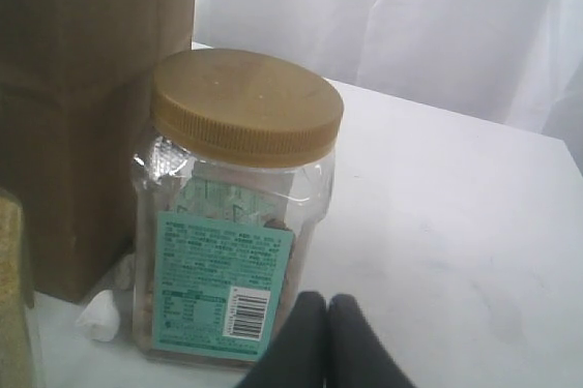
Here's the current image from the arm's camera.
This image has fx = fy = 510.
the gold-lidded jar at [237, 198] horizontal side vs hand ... Left
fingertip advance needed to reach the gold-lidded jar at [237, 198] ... 12 cm
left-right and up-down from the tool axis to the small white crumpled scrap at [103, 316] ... Left 13 cm, down 9 cm
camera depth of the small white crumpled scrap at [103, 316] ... 29 cm
